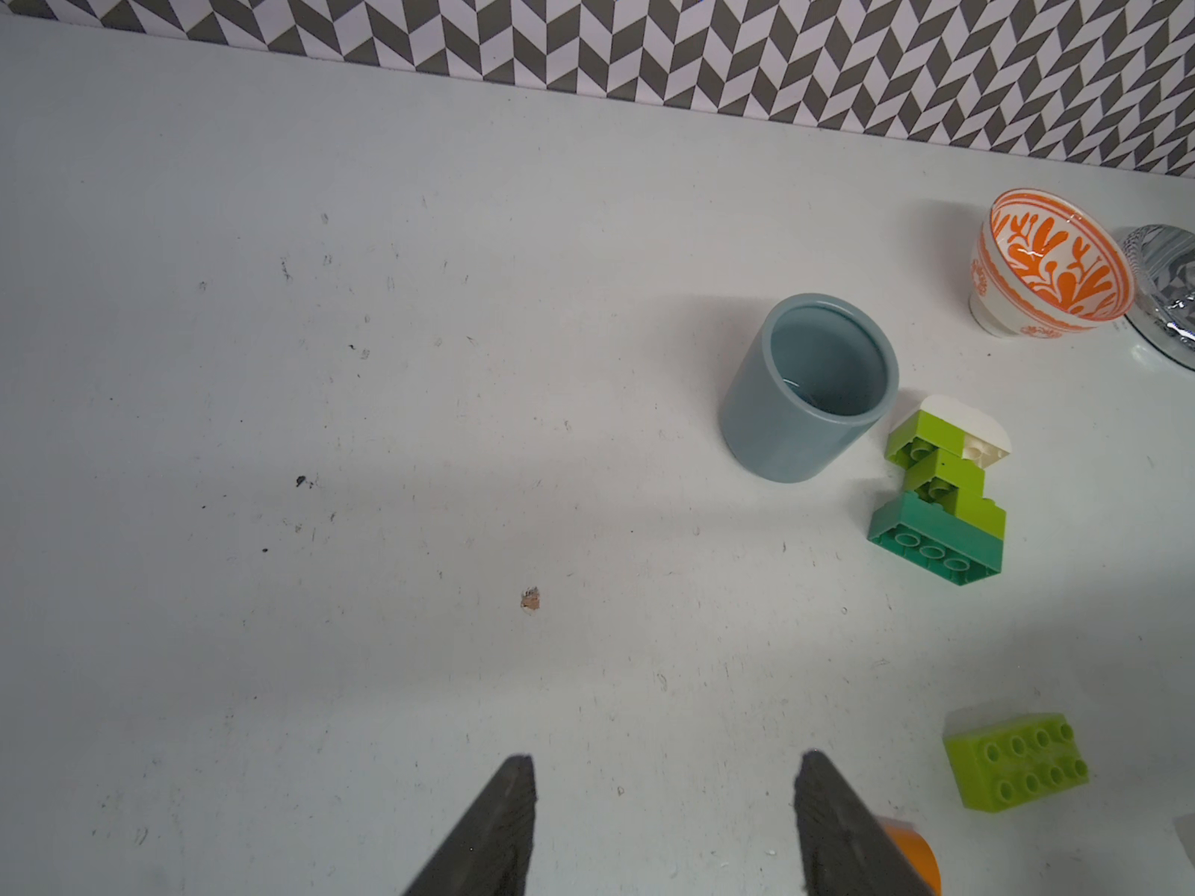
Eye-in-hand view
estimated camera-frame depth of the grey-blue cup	12.2 inches
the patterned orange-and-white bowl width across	4.4 inches
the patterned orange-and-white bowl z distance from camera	15.6 inches
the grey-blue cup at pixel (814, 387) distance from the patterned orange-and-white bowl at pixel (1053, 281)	9.9 inches
